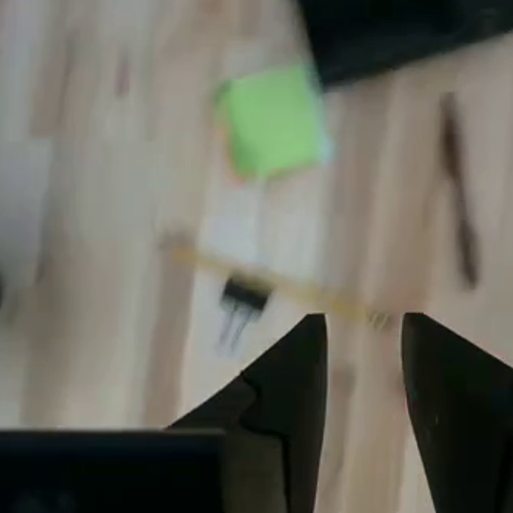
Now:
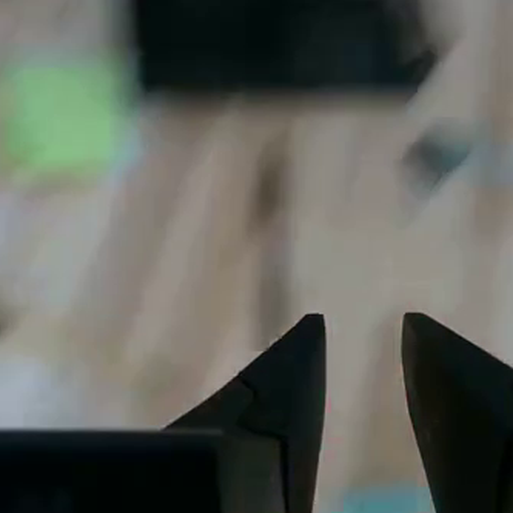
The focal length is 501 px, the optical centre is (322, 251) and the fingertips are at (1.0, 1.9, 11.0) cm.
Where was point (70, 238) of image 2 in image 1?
[301, 221]
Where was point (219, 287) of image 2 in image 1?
[421, 237]
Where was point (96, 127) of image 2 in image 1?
[299, 124]
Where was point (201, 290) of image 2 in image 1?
[407, 242]
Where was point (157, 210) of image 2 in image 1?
[362, 182]
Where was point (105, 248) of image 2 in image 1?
[328, 225]
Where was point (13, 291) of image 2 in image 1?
[271, 270]
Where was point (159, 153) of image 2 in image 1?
[355, 130]
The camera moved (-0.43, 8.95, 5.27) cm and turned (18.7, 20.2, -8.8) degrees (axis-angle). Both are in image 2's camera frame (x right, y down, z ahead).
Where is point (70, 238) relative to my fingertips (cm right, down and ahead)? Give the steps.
In image 1: (301, 221)
Lens distortion: small
With the camera's turn undone = (301, 221) rotated by (-18.7, -20.2, 8.8) degrees = (100, 375)
Shift in y = 375 - 238 = 137 px
Pixels from centre = 375 - 251 = 124 px
Depth = (focal length × move down - pixels from centre × move ahead) / shift = (501 × 8.95 - 124 × 5.27) / 137 = (4483.95 - 653.48) / 137 = 3830.47 / 137 = 28.0 cm
Right of the camera = (x - centre x) × depth / focal length = (70 - 322) × 28.0 / 501 = -14.1 cm
Down from the camera = (y - centre y) × depth / focal length = (238 - 251) × 28.0 / 501 = -0.7 cm
From the fingertips = (right, down, depth) - fingertips = (-14.1, -0.7, 28.0) - (1.0, 1.9, 11.0) = (-15.1, -2.6, 17.0) cm
Between the fingers? no
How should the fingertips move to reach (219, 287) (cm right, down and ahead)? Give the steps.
In image 1: (421, 237)
Lens distortion: small
With the camera's turn undone = (421, 237) rotated by (-18.7, -20.2, 8.8) degrees = (230, 408)
Shift in y = 408 - 287 = 121 px
Pixels from centre = 408 - 251 = 157 px
Depth = (focal length × move down - pixels from centre × move ahead) / shift = (501 × 8.95 - 157 × 5.27) / 121 = (4483.95 - 827.39) / 121 = 3656.56 / 121 = 30.2 cm
Right of the camera = (x - centre x) × depth / focal length = (219 - 322) × 30.2 / 501 = -6.2 cm
Down from the camera = (y - centre y) × depth / focal length = (287 - 251) × 30.2 / 501 = 2.2 cm
From the fingertips = (right, down, depth) - fingertips = (-6.2, 2.2, 30.2) - (1.0, 1.9, 11.0) = (-7.2, 0.3, 19.2) cm
Between the fingers? no
